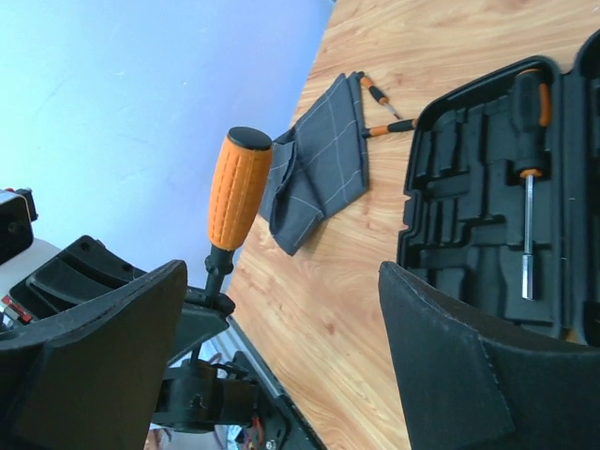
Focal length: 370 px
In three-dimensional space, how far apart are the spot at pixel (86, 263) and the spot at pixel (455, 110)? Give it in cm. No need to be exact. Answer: 37 centimeters.
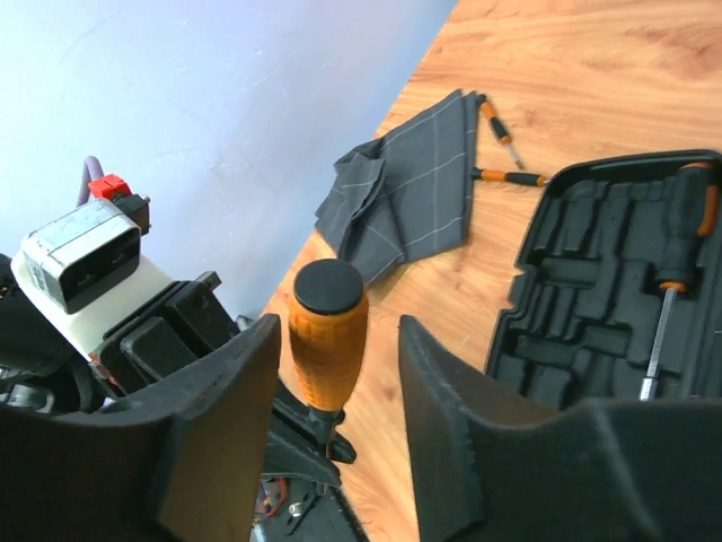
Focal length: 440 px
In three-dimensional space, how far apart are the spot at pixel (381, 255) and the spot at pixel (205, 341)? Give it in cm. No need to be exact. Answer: 34 centimeters.
